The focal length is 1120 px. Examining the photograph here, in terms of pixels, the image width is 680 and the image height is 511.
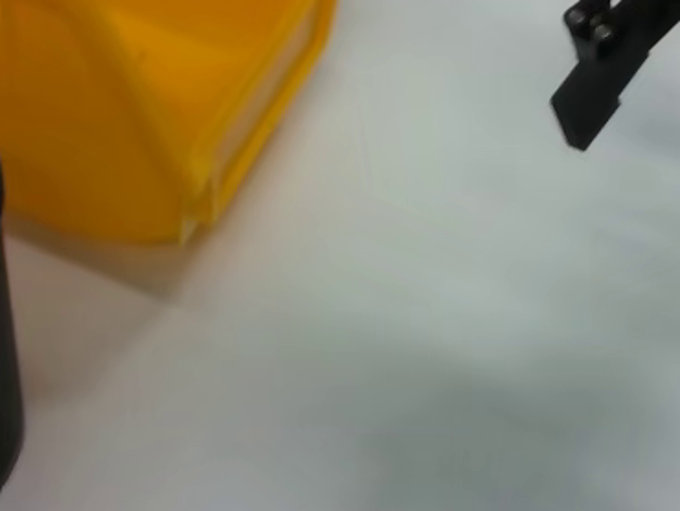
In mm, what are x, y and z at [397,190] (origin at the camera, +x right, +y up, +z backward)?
(22, 25, -421)

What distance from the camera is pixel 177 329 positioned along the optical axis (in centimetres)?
36.4

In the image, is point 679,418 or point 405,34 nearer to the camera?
point 679,418

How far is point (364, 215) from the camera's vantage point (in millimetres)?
410

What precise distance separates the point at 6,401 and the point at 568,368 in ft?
0.60

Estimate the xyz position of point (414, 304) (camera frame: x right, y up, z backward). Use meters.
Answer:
(0.026, -0.017, -0.387)

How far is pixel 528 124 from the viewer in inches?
17.99

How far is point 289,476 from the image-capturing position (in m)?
0.34

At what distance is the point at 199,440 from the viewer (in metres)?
0.34

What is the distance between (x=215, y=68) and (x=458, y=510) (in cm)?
20.3

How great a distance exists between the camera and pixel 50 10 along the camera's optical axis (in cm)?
29.5

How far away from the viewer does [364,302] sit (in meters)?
0.38

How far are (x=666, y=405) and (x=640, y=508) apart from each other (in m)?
0.04

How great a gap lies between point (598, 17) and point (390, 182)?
15.2cm

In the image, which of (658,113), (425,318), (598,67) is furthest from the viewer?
(658,113)

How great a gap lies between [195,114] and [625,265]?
0.559 feet

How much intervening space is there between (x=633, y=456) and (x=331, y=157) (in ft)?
0.51

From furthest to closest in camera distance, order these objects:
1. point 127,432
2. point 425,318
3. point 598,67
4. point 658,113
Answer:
point 658,113
point 425,318
point 127,432
point 598,67

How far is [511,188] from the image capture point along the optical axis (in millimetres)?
432

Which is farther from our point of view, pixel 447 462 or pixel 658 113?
pixel 658 113

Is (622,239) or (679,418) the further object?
(622,239)

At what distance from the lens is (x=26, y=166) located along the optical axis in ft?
1.17

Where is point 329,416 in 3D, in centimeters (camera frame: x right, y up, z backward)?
(-0.3, -5.1, -35.2)
